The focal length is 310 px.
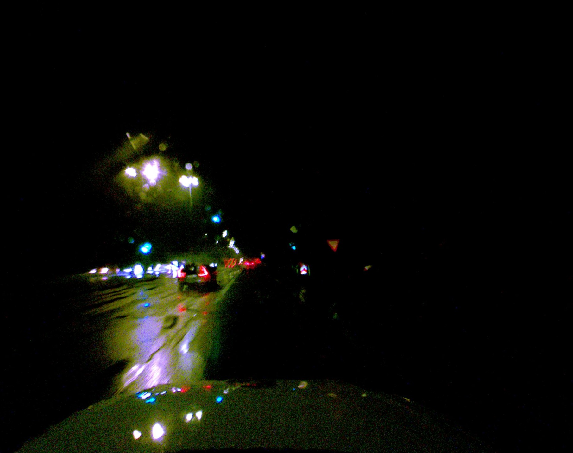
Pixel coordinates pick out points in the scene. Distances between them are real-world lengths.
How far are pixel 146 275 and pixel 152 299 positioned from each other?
15462mm

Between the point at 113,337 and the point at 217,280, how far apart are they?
12348 mm

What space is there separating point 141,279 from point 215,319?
55.0ft

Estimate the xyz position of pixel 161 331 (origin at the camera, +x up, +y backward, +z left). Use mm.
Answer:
(-2216, -6158, 2701)

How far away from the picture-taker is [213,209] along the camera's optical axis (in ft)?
85.4

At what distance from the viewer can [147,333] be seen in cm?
587

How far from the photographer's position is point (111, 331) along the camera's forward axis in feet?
19.6

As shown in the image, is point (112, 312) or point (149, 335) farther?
point (112, 312)

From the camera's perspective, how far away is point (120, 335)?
5691 mm

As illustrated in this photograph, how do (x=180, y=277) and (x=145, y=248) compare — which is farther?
(x=145, y=248)

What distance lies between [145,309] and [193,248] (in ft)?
134

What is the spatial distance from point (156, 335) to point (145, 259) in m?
21.6

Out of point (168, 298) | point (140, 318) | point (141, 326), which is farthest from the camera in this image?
point (168, 298)

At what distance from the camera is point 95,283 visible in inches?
660

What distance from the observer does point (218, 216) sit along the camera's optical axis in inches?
1024

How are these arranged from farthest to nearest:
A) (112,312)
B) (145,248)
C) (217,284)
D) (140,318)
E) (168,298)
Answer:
(145,248) → (217,284) → (168,298) → (112,312) → (140,318)

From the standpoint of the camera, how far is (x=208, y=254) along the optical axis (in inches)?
342

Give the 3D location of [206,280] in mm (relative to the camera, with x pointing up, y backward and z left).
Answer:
(-2725, -15382, 4138)

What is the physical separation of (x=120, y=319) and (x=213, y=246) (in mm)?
3168

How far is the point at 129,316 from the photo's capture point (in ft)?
25.0

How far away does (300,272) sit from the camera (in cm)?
2329

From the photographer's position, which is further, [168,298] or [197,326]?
[168,298]

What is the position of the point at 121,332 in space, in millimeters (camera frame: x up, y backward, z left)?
(-2181, -5889, 3465)
